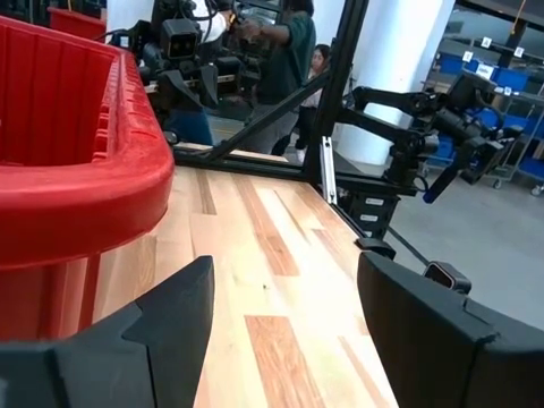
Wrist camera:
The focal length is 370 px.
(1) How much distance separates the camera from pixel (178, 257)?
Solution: That's 17.2 in.
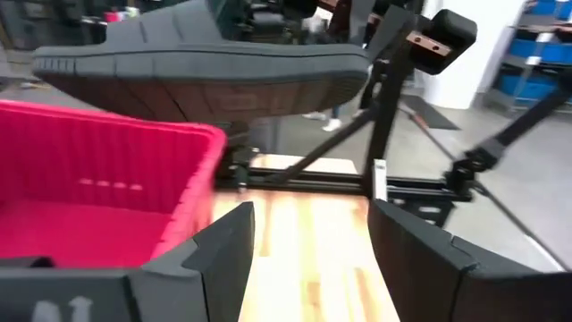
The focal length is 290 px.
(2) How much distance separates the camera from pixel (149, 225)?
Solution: That's 22.5 in.
